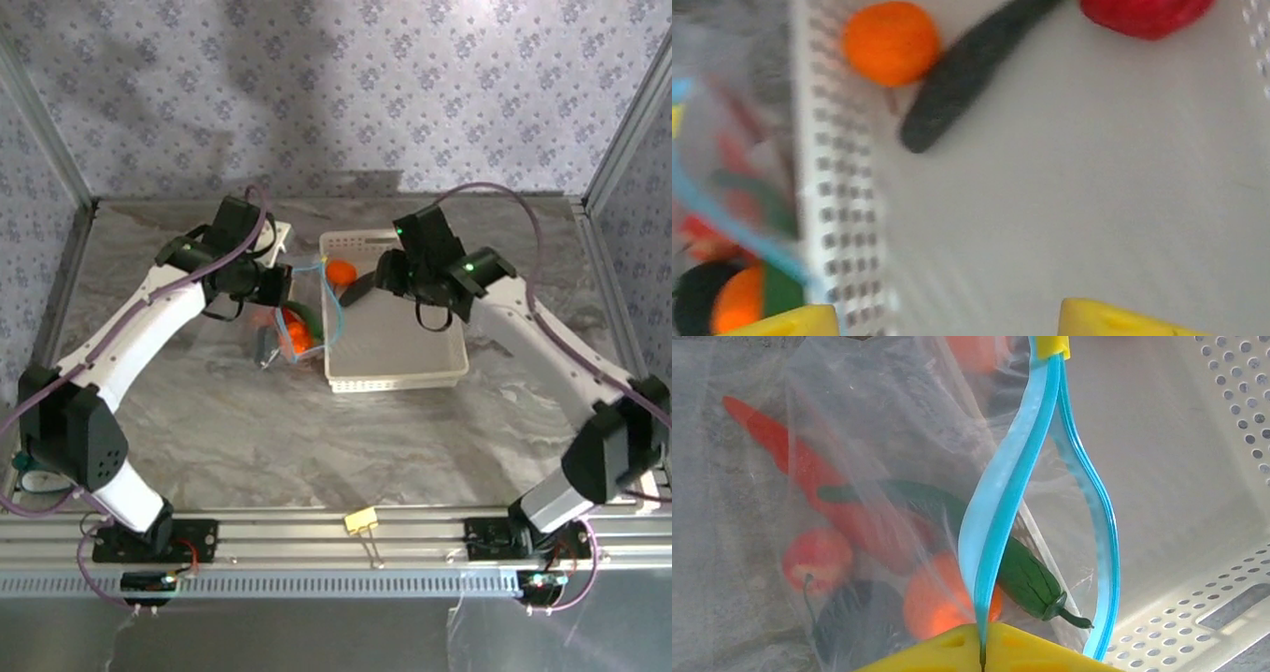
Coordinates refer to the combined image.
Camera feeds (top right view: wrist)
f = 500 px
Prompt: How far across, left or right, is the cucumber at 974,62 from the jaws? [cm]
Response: right by 1.9 centimeters

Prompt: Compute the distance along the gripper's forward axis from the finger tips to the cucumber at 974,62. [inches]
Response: 8.9 inches

